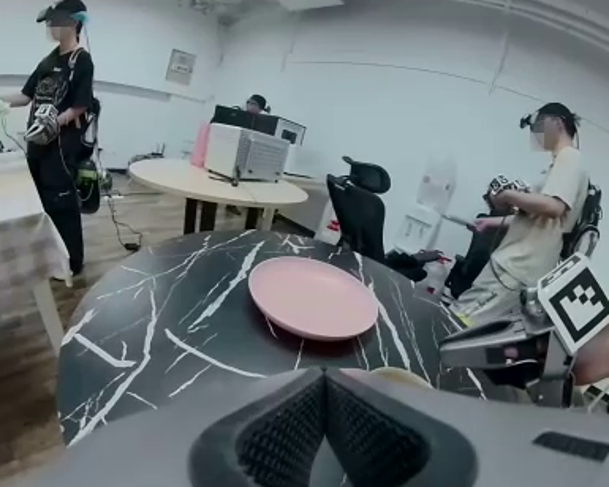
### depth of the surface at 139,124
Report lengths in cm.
approx. 334.5 cm

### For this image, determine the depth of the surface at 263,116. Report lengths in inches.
approx. 84.6 in

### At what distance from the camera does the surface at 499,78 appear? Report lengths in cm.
approx. 149.8 cm

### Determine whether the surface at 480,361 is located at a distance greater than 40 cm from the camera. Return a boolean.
false

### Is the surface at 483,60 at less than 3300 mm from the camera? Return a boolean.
true

